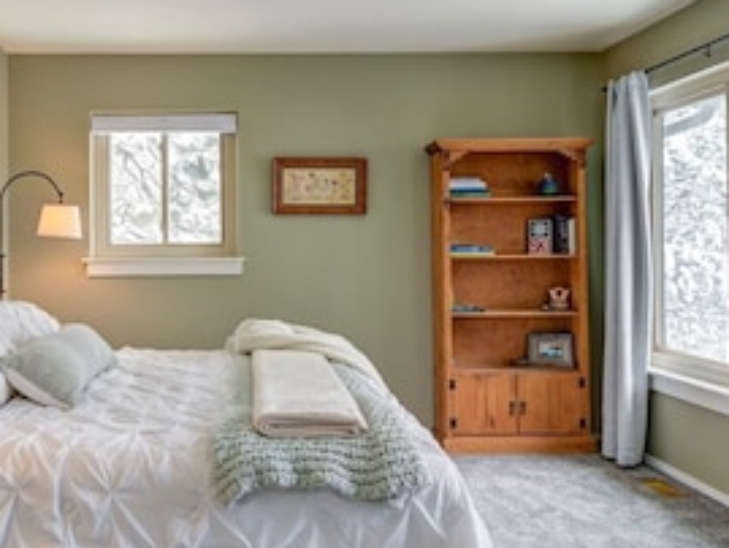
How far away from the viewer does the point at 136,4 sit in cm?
337

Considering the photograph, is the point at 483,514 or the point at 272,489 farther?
the point at 483,514

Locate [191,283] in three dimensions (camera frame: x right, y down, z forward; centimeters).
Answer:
(-113, 5, 445)

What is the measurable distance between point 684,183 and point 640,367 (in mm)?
1024

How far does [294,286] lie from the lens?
4563 mm

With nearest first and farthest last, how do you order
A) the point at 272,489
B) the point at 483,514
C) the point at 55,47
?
the point at 272,489 → the point at 483,514 → the point at 55,47

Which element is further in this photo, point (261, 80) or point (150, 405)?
point (261, 80)

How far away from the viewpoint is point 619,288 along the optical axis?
4.34m

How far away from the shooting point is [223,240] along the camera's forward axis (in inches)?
179

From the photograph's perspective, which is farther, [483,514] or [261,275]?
[261,275]

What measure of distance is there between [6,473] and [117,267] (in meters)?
2.63

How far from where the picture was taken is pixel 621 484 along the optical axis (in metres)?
3.98

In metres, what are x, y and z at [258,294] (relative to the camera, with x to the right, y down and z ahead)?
(-0.70, 0.12, 4.52)

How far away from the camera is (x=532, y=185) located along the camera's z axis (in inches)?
188

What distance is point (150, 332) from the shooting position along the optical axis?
14.5ft

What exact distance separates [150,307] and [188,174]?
89 cm

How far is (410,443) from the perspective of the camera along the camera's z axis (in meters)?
2.13

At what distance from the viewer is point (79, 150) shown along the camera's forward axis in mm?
4285

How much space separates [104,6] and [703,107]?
121 inches

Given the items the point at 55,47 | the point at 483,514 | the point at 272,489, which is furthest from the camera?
the point at 55,47

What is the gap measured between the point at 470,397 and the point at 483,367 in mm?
303

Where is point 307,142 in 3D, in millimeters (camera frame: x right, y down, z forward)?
(-392, -841, 4524)

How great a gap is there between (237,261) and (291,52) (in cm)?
136
